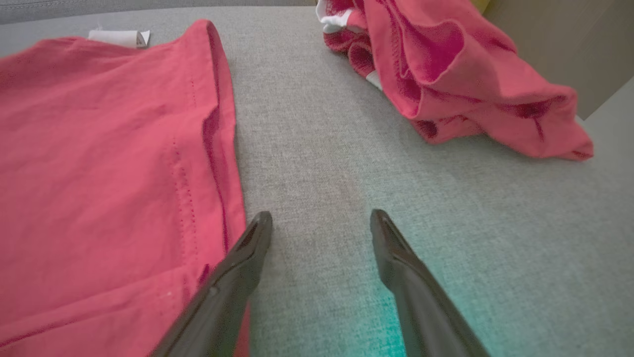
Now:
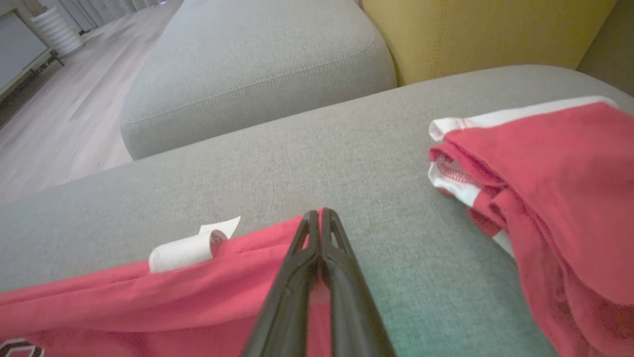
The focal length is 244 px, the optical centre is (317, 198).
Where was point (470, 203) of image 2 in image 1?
[345, 22]
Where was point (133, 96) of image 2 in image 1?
out of view
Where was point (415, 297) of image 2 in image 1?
[293, 106]
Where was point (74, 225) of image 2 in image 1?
out of view
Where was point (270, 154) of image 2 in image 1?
[167, 16]
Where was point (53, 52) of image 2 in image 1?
out of view
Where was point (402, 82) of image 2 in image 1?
hidden
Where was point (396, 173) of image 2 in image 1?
[295, 38]
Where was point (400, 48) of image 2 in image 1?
out of view
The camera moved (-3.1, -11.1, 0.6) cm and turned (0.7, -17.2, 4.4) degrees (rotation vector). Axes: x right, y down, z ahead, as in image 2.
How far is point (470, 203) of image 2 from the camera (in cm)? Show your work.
In image 1: (345, 22)
Lens distortion: small
Corrected for the turn = (345, 22) rotated by (-0.7, 17.2, -4.4) degrees = (409, 9)
Disparity in y = 9 − 203 = -194 px
Pixels from centre = 9 − 198 = -189 px
Depth = (focal length × move down − pixels from centre × move ahead) ÷ disparity = (244 × (-11.1) − (-189) × 0.6) ÷ (-194) = (-2708.4 − (-113.4)) ÷ (-194) = -2595 ÷ (-194) = 13.4 cm
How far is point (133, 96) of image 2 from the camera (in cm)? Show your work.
In image 1: out of view, so can't triangulate
Estimated depth ≈ 46.6 cm
